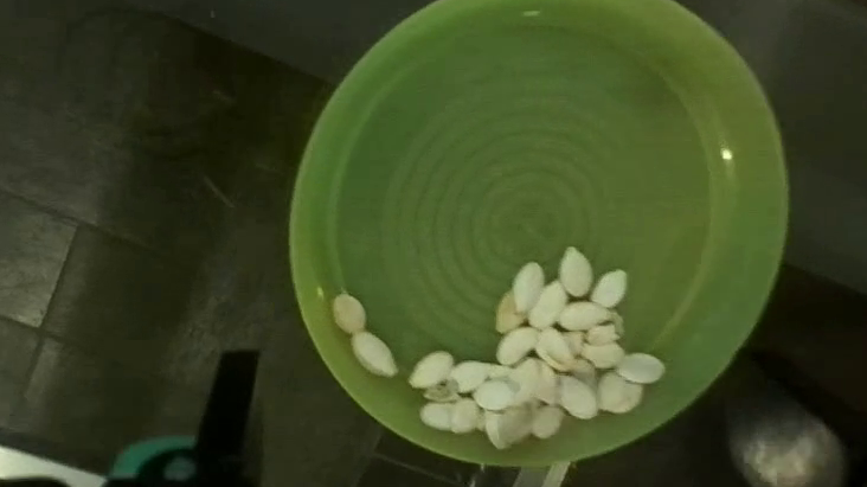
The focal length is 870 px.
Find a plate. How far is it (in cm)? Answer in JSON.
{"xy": [509, 145], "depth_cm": 33.0}
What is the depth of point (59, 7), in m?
0.311
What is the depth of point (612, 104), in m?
0.327
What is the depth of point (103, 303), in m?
0.347
